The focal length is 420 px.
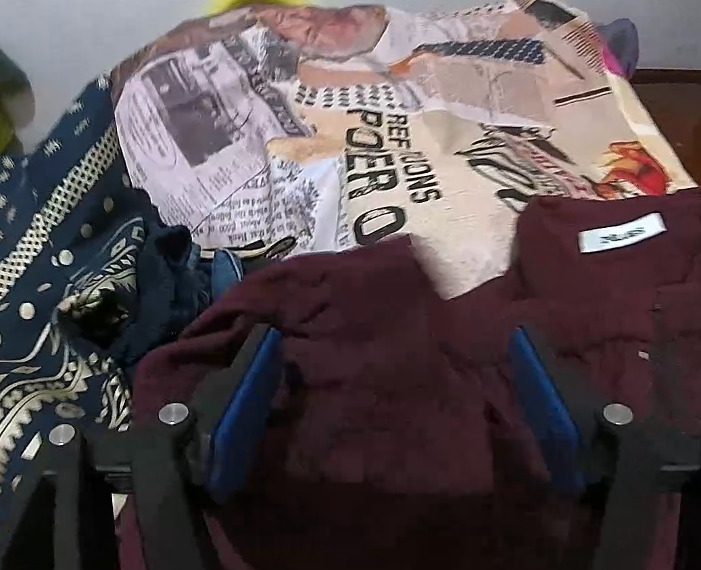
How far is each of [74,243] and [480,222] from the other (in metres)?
0.24

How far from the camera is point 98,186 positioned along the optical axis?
0.19 meters

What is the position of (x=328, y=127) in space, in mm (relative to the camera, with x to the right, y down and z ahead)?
(-25, -161, 408)

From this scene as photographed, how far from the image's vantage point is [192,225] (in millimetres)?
349

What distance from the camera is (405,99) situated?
0.44 meters

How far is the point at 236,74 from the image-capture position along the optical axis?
41.5cm

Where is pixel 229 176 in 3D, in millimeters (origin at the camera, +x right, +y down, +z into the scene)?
(-115, -99, 370)

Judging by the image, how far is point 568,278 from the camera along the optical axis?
19.8 cm

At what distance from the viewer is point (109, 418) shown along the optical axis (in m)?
0.12

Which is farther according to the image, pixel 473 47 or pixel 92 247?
pixel 473 47

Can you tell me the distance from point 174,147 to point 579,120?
497mm

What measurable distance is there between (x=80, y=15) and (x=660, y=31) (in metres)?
2.21

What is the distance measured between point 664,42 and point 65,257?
6.872 feet

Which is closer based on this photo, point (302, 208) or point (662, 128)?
point (302, 208)

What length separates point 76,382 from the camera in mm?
118

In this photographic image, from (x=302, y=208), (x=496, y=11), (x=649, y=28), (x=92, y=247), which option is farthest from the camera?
(x=649, y=28)

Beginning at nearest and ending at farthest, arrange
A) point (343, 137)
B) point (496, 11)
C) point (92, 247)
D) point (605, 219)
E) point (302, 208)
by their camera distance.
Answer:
1. point (92, 247)
2. point (605, 219)
3. point (302, 208)
4. point (343, 137)
5. point (496, 11)

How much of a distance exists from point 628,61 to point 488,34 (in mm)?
949

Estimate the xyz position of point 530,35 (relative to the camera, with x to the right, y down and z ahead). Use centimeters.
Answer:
(25.3, -35.2, 47.4)

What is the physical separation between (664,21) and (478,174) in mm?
1774

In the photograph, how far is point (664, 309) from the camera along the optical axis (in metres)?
0.18

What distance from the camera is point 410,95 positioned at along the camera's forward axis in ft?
1.46

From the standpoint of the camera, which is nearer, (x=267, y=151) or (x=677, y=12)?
(x=267, y=151)
